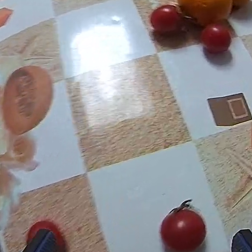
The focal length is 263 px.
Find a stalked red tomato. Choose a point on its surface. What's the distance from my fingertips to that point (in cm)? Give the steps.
Where the fingertips would meet: pixel (143, 229), depth: about 13.1 cm
Stalked red tomato: pixel (182, 230), depth: about 12.0 cm
Ahead = object depth - fingertip depth = 12.0 - 13.1 = -1.1 cm
Right of the fingertips: about 1.8 cm
Down from the fingertips: about -0.2 cm
Total distance = sqrt(ahead^2 + right^2 + down^2) = sqrt((-1.1)^2 + 1.8^2 + (-0.2)^2) = 2.1 cm
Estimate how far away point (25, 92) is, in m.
0.163
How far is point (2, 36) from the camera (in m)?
0.179
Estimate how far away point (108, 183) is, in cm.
14.5
